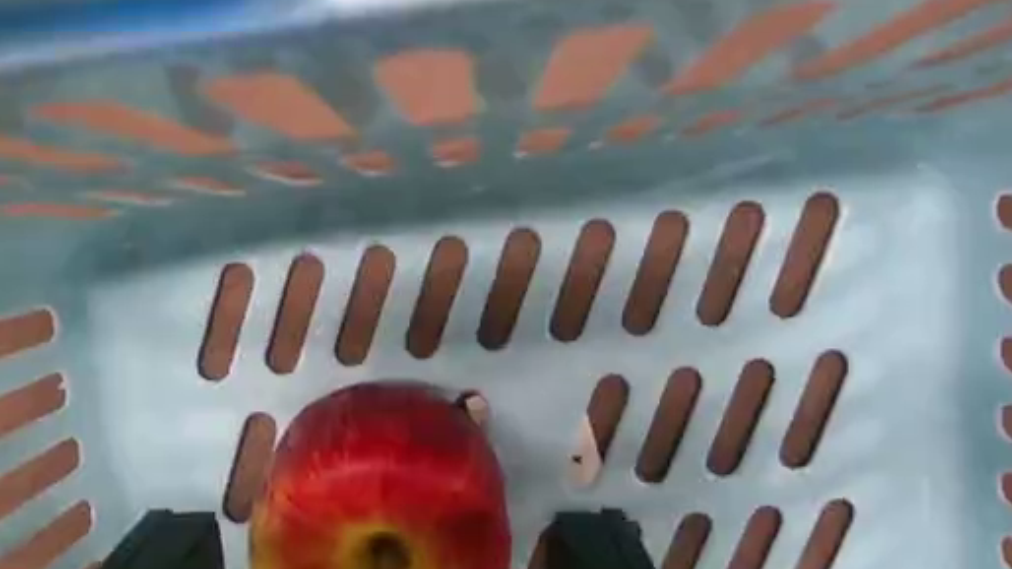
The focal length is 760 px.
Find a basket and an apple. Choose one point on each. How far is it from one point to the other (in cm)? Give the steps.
Basket: pixel (676, 184), depth ≈ 22.1 cm
Apple: pixel (379, 528), depth ≈ 17.8 cm
Gap in the image plane ≈ 12.0 cm
Depth gap = 22.1 - 17.8 = 4.3 cm
Straight-line distance = √(gap in the image plane² + depth gap²) = √(12.0² + 4.3²) = 12.7 cm
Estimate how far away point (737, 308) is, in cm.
22.5
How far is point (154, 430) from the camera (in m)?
0.239
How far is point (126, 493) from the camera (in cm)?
23.9
